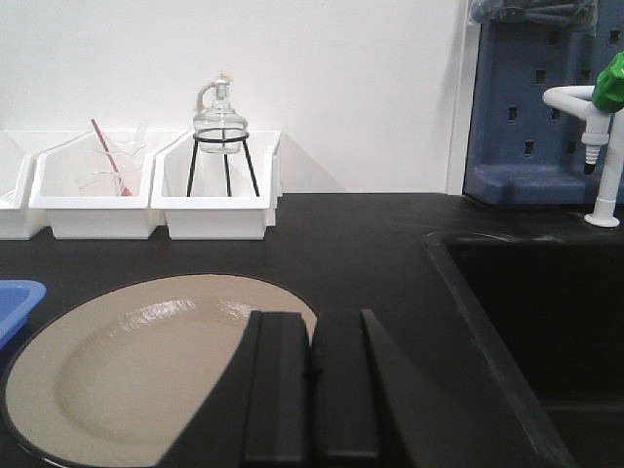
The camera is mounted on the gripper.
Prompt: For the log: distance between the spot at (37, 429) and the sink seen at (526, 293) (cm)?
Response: Approximately 59.1 cm

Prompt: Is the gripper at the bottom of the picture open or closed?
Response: It looks closed.

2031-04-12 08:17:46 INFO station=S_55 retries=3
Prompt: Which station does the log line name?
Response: The log line names station S_55.

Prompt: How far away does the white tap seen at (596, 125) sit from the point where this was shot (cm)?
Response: Approximately 49.1 cm

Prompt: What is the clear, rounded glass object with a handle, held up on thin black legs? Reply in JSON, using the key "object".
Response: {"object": "glass jug or flask on a stand"}

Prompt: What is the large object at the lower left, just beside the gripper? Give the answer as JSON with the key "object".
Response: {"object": "beige plate or shallow dish"}

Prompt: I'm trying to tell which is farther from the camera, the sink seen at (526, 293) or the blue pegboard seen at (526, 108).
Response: The blue pegboard

